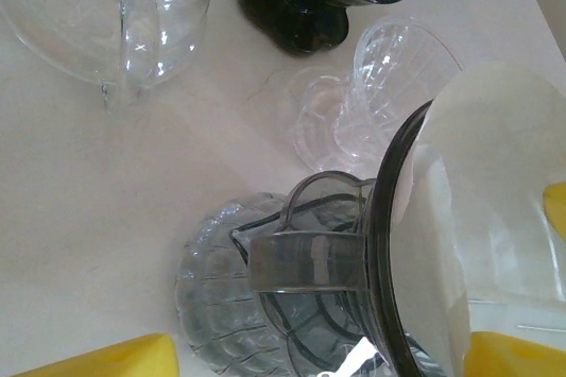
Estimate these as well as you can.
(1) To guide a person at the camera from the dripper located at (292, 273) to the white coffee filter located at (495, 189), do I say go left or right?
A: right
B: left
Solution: A
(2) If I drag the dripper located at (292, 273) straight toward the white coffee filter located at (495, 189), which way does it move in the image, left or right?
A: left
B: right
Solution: B
